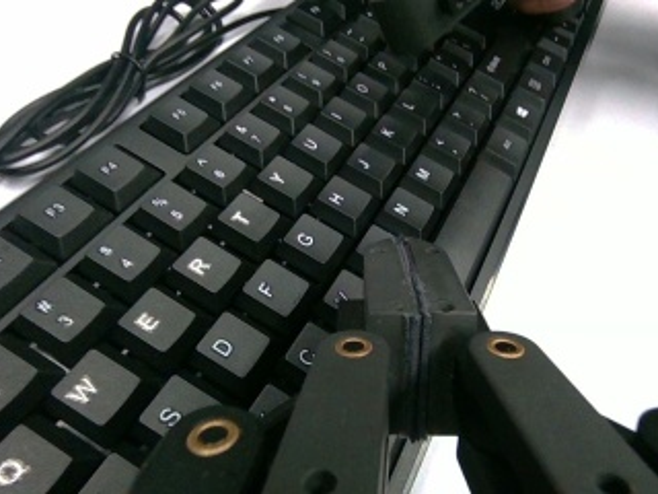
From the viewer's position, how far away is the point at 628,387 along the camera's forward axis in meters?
0.141

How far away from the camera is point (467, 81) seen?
0.194 meters

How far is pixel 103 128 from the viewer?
16.2 cm

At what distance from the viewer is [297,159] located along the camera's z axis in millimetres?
152

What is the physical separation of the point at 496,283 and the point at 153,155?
0.122 meters

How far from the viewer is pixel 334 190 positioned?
0.144 m

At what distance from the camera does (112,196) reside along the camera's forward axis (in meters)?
0.130

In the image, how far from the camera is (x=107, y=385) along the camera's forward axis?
104mm

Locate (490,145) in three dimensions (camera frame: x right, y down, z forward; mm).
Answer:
(63, -40, 169)

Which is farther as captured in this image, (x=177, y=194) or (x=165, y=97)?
(x=165, y=97)

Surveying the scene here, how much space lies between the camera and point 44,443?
9.6 cm

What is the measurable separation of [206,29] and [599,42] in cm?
22.7

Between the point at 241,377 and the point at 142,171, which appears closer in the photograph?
the point at 241,377

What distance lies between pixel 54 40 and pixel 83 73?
0.100ft

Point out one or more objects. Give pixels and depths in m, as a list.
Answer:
- black plastic keyboard (266, 206): 0.136 m

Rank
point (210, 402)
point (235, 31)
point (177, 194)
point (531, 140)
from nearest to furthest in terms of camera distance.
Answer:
point (210, 402) → point (177, 194) → point (531, 140) → point (235, 31)

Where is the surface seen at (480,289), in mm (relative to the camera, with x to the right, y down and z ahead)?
(47, 13, 136)

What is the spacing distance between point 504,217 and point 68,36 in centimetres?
19.4
